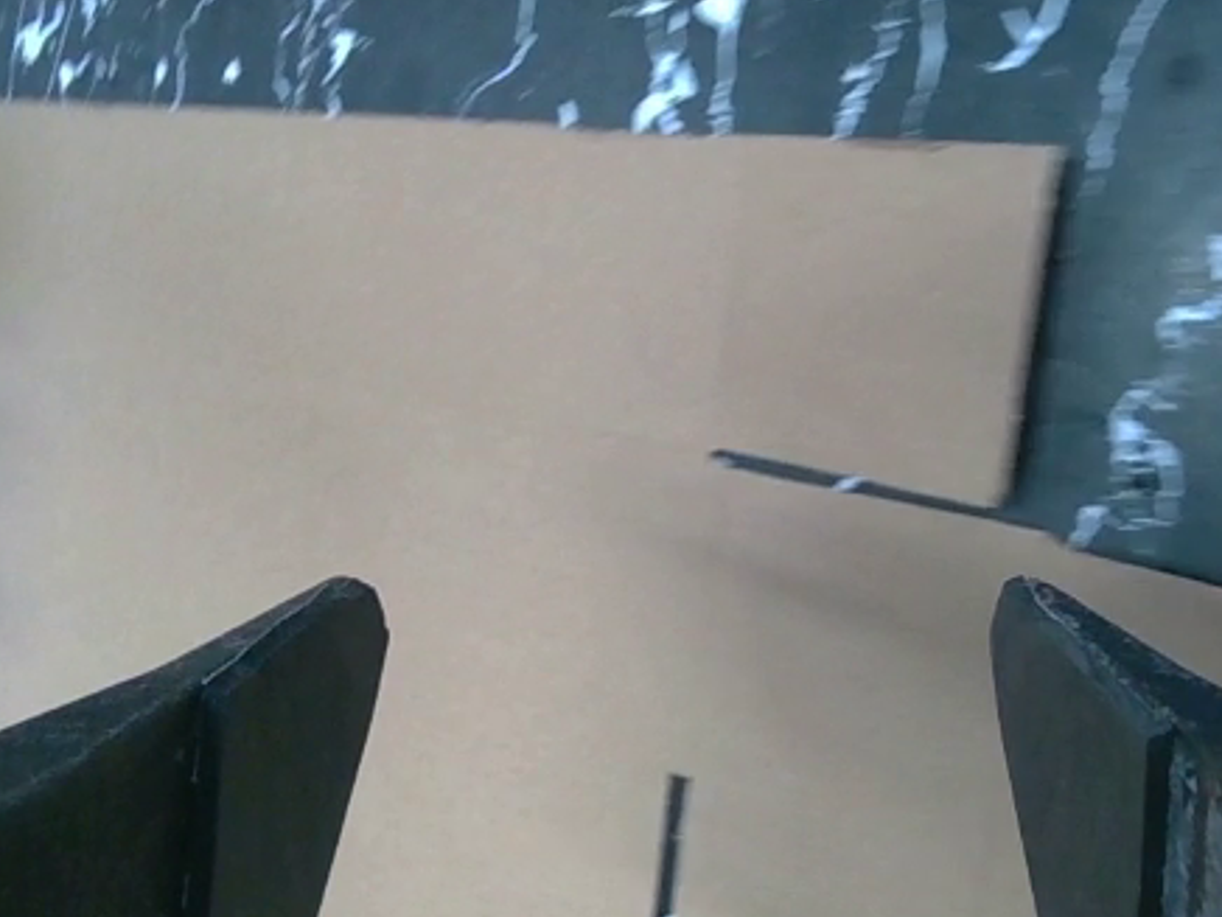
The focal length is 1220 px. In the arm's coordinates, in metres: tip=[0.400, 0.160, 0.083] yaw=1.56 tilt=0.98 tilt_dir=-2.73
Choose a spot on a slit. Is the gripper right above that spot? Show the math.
Slit: at (676, 783)
Going straight down, the gripper lands at: (898, 558)
Gap right in the picture ≈ -0.047 m
Gap up in the picture ≈ -0.046 m
Picture right, in the arm's axes = (cos(yaw), sin(yaw)) = (cos(1.56), sin(1.56)) = (0.011, 1.000)
Picture up, in the arm's axes = (-sin(yaw), cos(yaw)) = (-1.000, 0.011)
Move = gap right × picture right + gap up × picture up = -0.047 × (0.011, 1.000) + (-0.046) × (-1.000, 0.011) = (0.045, -0.048) m
Target = tip + move = (0.400, 0.160) + (0.045, -0.048) = (0.445, 0.112) m
Length of the move = √(0.045² + (-0.048)²) = 0.066 m
Lined up (within 0.02 m)? 0.066 ≥ 0.02, so no
